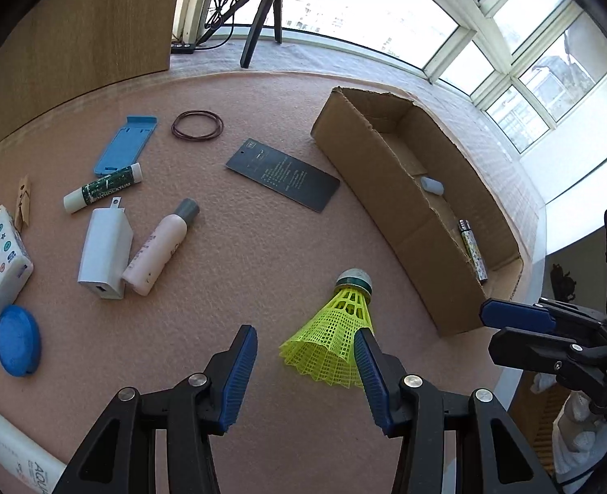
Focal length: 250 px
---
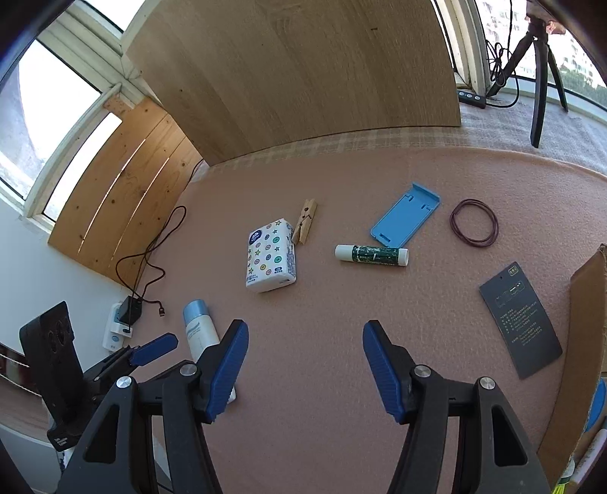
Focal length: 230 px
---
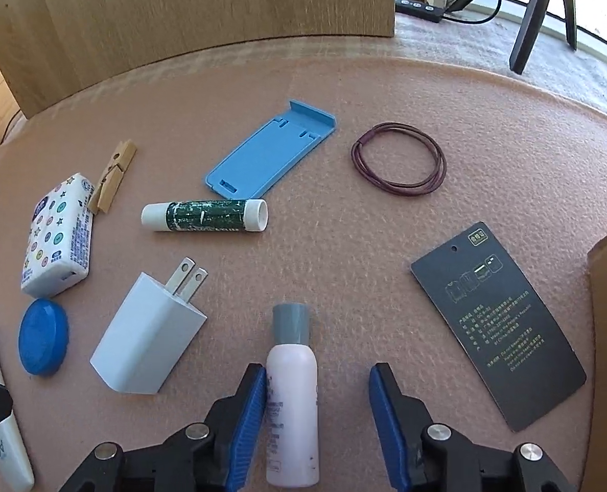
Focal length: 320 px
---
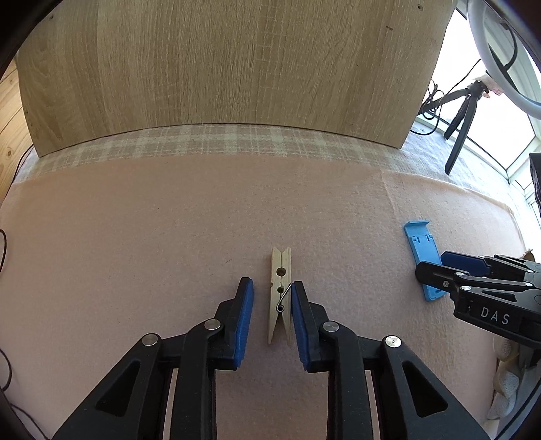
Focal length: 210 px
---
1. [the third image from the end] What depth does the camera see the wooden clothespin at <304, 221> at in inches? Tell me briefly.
Around 10.7 in.
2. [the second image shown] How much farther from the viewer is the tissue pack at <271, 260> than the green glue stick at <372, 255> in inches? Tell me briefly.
About 1.5 in.
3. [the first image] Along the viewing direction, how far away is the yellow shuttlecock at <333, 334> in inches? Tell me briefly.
I'd estimate 5.2 in.
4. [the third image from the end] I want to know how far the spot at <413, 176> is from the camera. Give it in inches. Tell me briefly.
9.3 in.
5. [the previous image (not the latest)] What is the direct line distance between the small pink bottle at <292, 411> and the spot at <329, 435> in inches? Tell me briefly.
0.9 in
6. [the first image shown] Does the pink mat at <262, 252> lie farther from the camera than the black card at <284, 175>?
no
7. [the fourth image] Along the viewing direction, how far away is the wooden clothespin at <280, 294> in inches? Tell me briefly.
The wooden clothespin at <280, 294> sits about 4.9 in away.
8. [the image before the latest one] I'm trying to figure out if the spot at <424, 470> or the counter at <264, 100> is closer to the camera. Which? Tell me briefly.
Looks like the spot at <424, 470>.
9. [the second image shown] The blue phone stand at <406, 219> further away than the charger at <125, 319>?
no
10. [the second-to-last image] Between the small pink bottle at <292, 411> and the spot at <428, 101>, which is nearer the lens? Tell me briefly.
I'd say the small pink bottle at <292, 411>.
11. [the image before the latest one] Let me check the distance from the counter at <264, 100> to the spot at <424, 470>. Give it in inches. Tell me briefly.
About 8.9 in.
